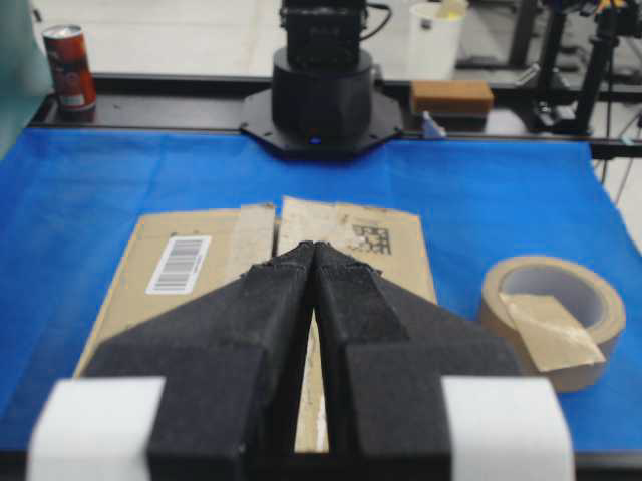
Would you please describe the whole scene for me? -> A dark two-fingered gripper with white patches reaches over a blue work surface, where a flat piece of cardboard with printed codes lies. A roll of brown tape sits on the right. Along the back are a drinks can, a black robot base and a brown block.
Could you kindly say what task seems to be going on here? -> The gripper seems to be working on the cardboard, perhaps to tape it up.
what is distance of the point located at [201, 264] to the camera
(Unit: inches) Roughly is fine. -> 16 inches
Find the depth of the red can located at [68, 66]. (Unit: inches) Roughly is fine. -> 35 inches
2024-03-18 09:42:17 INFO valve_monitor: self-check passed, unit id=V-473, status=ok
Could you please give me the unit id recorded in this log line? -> V-473
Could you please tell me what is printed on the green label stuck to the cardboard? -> The label is white, with a barcode.
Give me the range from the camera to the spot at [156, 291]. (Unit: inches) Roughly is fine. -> 15 inches
